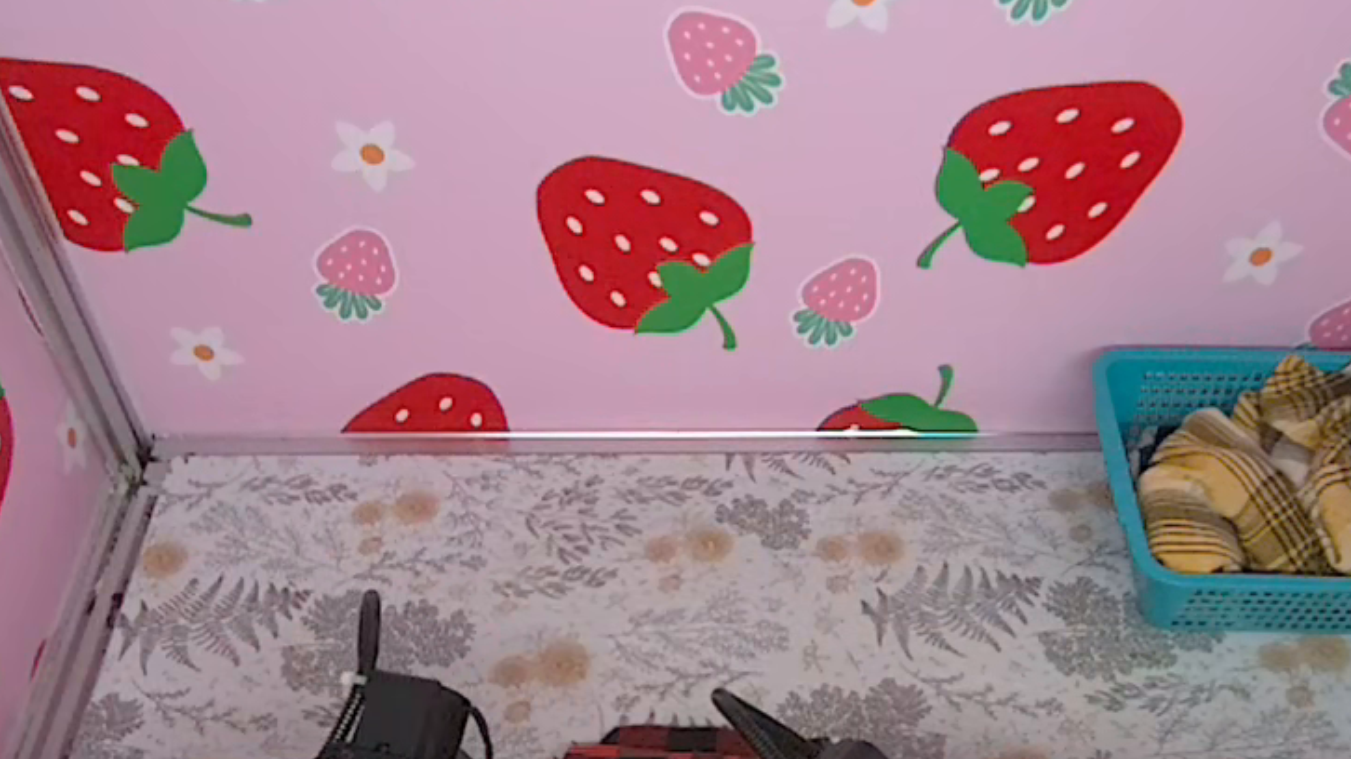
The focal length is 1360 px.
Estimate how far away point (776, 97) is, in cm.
102.2
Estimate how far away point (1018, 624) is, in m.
1.11
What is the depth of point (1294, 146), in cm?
105.2
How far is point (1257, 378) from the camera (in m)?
1.17
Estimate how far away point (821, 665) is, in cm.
108.3
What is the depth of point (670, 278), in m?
1.14
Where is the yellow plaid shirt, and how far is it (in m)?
(1281, 482), 1.059 m
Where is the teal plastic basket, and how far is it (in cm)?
(1264, 493), 105.8 cm
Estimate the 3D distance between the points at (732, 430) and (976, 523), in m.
0.24
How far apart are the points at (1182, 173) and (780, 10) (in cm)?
35.3
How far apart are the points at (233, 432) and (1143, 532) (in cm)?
81.0
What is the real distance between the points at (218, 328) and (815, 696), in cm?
60.5
